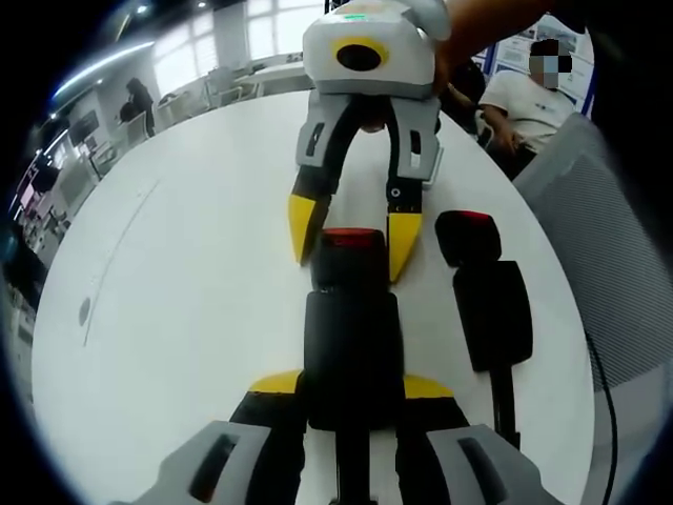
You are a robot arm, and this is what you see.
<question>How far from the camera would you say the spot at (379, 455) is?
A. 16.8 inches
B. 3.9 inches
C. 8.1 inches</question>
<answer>B.</answer>
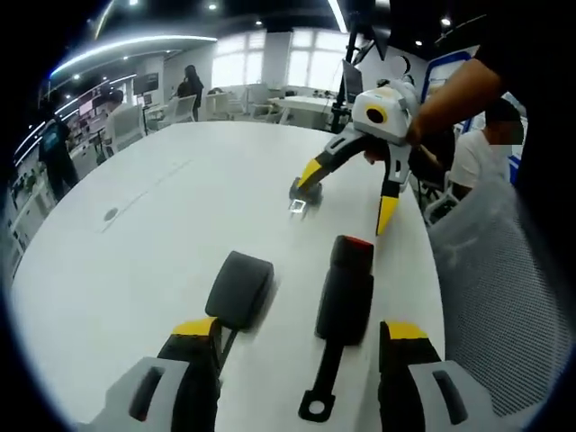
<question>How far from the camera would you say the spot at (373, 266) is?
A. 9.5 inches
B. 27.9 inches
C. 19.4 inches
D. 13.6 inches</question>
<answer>A.</answer>
